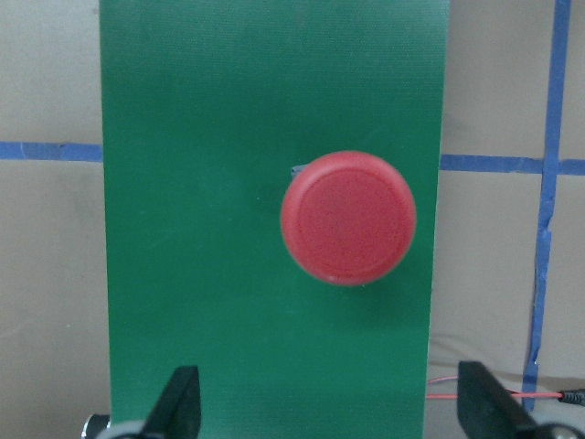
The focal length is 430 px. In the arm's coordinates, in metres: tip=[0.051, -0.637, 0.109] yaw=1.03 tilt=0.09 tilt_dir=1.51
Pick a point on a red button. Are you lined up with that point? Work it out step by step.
Red button: pixel (347, 219)
Going straight down, the gripper lands at: (313, 337)
Error right in the picture: about 0.008 m
Error up in the picture: about 0.058 m
Picture right, in the arm's axes = (cos(yaw), sin(yaw)) = (cos(1.03), sin(1.03)) = (0.515, 0.857)
Picture up, in the arm's axes = (-sin(yaw), cos(yaw)) = (-0.857, 0.515)
Move = error right * picture right + error up * picture up = 0.008 * (0.515, 0.857) + 0.058 * (-0.857, 0.515) = (-0.046, 0.037) m
New position = tip + move = (0.051, -0.637) + (-0.046, 0.037) = (0.005, -0.600) m
Distance to move = sqrt((-0.046)^2 + 0.037^2) = 0.059 m
Lined up (within 0.02 m)? 0.059 >= 0.02, so no
